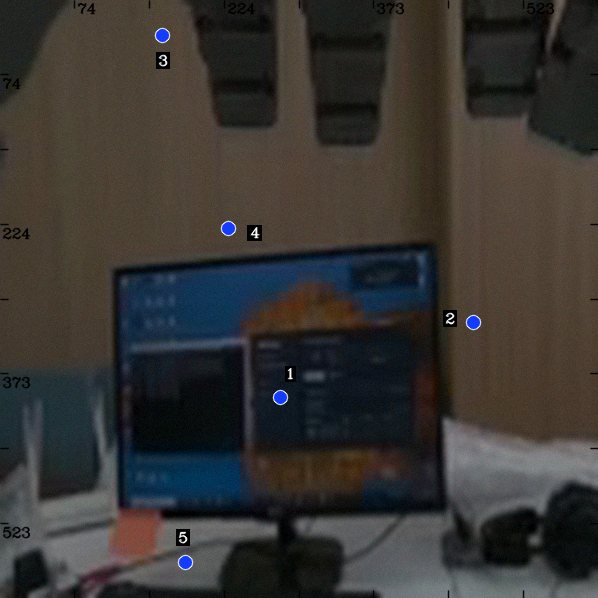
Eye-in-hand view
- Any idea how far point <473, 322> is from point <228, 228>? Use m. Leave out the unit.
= 1.05
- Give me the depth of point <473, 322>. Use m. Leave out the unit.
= 2.51
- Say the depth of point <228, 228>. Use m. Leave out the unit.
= 2.76
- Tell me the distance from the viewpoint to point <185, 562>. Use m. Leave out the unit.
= 1.11
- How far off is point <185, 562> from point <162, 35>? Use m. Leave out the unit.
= 2.04
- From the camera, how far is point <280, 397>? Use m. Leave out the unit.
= 1.05
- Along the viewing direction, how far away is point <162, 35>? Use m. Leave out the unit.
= 2.75
